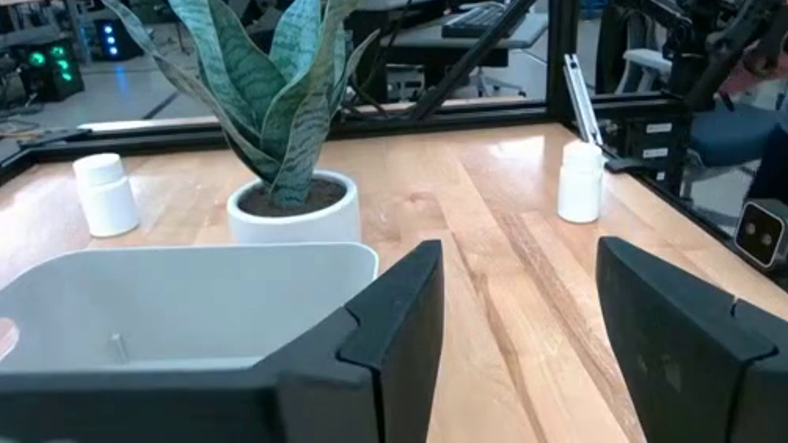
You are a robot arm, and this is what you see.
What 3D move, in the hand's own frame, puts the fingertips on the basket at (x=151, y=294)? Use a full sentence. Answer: The TCP reaches the basket at (x=151, y=294) after a tool-frame translation of 202 millimetres to the left, 121 millimetres down and 161 millimetres forward.
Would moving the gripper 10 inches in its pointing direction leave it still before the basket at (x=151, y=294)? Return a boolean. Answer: False
